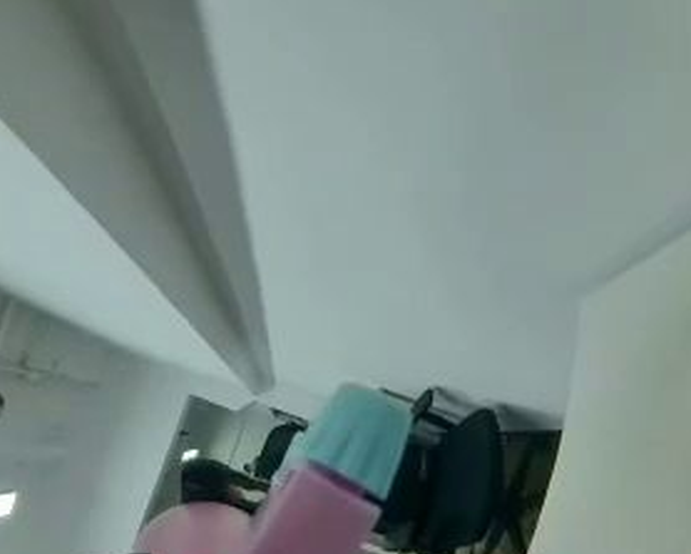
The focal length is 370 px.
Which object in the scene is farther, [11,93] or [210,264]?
[210,264]

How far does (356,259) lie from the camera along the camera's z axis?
805mm

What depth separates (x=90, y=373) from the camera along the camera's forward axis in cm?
293.8

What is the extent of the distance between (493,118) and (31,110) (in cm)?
48.8

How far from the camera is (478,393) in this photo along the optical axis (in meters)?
1.417

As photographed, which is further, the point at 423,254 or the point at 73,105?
the point at 423,254

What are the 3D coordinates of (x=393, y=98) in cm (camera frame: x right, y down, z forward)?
(6.0, -19.6, 43.6)

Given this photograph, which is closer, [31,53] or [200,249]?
[31,53]

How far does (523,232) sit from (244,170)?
42.4 cm

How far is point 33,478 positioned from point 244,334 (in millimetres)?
2813

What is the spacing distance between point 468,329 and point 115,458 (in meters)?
3.455

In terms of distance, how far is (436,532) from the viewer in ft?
4.169

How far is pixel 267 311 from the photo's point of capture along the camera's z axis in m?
1.306

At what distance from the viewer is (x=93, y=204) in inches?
18.14

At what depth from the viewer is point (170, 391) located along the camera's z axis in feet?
10.415

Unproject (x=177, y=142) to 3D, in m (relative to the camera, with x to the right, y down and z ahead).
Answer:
(-0.250, -0.228, 0.571)

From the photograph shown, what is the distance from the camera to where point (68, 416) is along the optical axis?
8.996 ft
